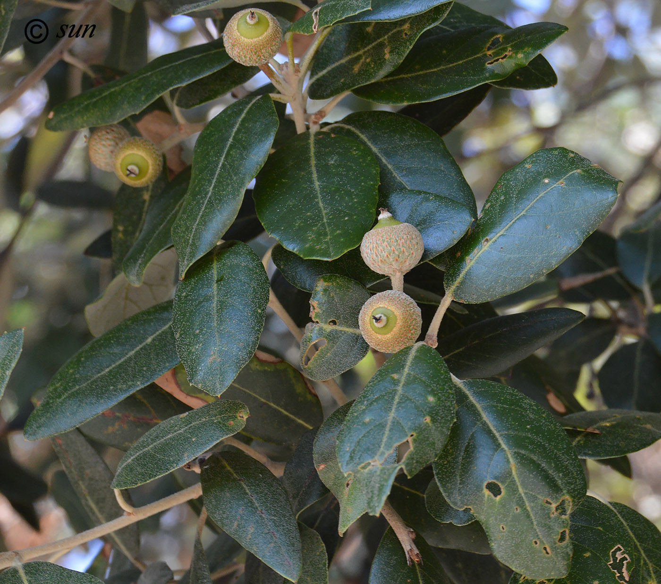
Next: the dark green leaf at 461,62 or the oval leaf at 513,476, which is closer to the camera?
Of the dark green leaf at 461,62 and the oval leaf at 513,476, the lower depth value goes to the oval leaf.

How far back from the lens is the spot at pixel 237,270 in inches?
The camera's distance to the spot at pixel 237,270 comes out to 8.3 in.

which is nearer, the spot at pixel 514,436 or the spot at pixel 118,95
Comparing how far the spot at pixel 514,436 and the spot at pixel 118,95 are from the camera, the nearer is the spot at pixel 514,436.

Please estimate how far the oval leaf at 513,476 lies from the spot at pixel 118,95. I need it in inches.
A straight line from the oval leaf at 513,476 to the spot at pixel 118,95 would be 5.2 in long.

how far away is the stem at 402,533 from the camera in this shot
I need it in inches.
Looking through the camera, the stem at 402,533 is about 8.3 in away.

